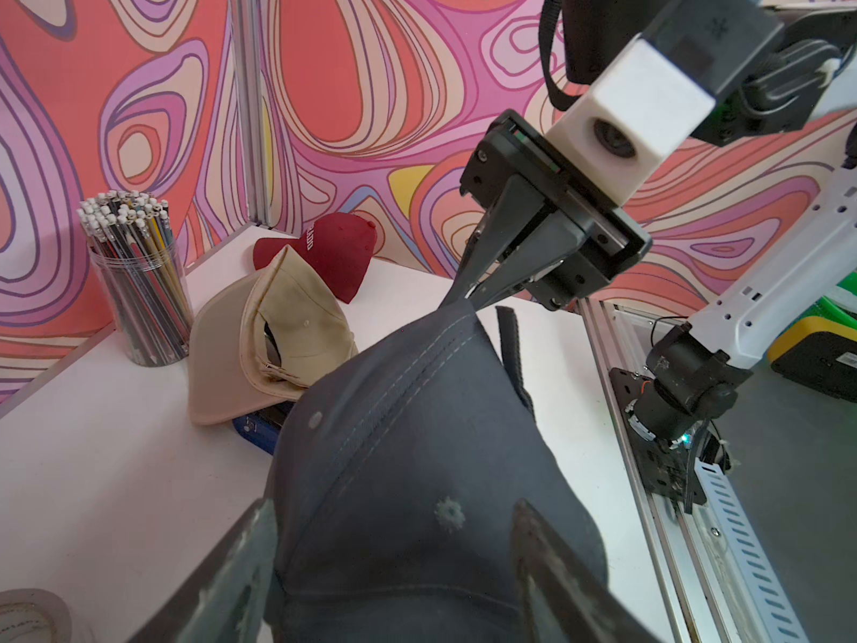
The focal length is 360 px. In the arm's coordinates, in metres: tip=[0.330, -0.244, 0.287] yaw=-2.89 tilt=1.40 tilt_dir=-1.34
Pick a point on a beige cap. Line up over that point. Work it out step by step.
Beige cap: pixel (284, 298)
Where the gripper would land: below the picture
Error right in the picture ≈ -0.115 m
Error up in the picture ≈ 0.353 m
Picture right, in the arm's axes = (cos(yaw), sin(yaw)) = (cos(-2.89), sin(-2.89)) = (-0.969, -0.249)
Picture up, in the arm's axes = (-sin(yaw), cos(yaw)) = (0.249, -0.969)
Move = error right × picture right + error up × picture up = -0.115 × (-0.969, -0.249) + 0.353 × (0.249, -0.969) = (0.199, -0.313) m
Target = tip + move = (0.330, -0.244) + (0.199, -0.313) = (0.529, -0.557) m
Distance to move = √(0.199² + (-0.313)²) = 0.371 m
Lined up to begin with (within 0.02 m)? 0.371 ≥ 0.02, so no
